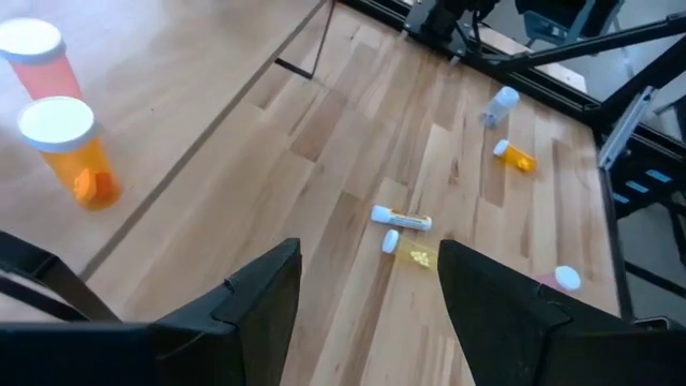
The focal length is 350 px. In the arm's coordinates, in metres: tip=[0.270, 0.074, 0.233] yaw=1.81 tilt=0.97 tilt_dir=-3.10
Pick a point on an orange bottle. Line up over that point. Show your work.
Orange bottle: pixel (58, 124)
Spot straight below the gripper: (280, 367)
Error right in the picture ≈ -0.125 m
Error up in the picture ≈ 0.059 m
Picture right, in the arm's axes = (cos(yaw), sin(yaw)) = (cos(1.81), sin(1.81)) = (-0.237, 0.972)
Picture up, in the arm's axes = (-sin(yaw), cos(yaw)) = (-0.972, -0.237)
Move = error right × picture right + error up × picture up = -0.125 × (-0.237, 0.972) + 0.059 × (-0.972, -0.237) = (-0.028, -0.135) m
New position = tip + move = (0.270, 0.074) + (-0.028, -0.135) = (0.242, -0.061) m
Distance to move = √((-0.028)² + (-0.135)²) = 0.138 m
Lined up before the move (within 0.02 m)? 0.138 ≥ 0.02, so no
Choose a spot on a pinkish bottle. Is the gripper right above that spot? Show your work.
Pinkish bottle: pixel (32, 43)
Spot straight below the gripper: (280, 367)
Error right in the picture ≈ -0.154 m
Error up in the picture ≈ 0.104 m
Picture right, in the arm's axes = (cos(yaw), sin(yaw)) = (cos(1.81), sin(1.81)) = (-0.237, 0.972)
Picture up, in the arm's axes = (-sin(yaw), cos(yaw)) = (-0.972, -0.237)
Move = error right × picture right + error up × picture up = -0.154 × (-0.237, 0.972) + 0.104 × (-0.972, -0.237) = (-0.065, -0.174) m
New position = tip + move = (0.270, 0.074) + (-0.065, -0.174) = (0.205, -0.100) m
Distance to move = √((-0.065)² + (-0.174)²) = 0.186 m
Lined up (within 0.02 m)? 0.186 ≥ 0.02, so no
